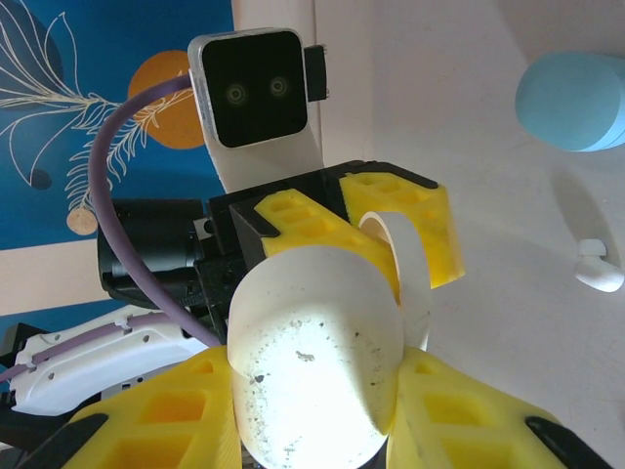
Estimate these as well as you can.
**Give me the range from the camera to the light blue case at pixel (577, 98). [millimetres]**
Roughly 170 mm.

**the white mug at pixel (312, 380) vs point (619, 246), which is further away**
Point (619, 246).

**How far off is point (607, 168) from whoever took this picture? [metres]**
Roughly 0.187 m.

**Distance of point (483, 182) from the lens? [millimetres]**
Roughly 277 mm.

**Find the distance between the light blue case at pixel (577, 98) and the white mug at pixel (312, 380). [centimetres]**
Roughly 17.8 cm.

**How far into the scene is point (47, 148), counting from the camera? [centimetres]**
Roughly 62.2 cm.

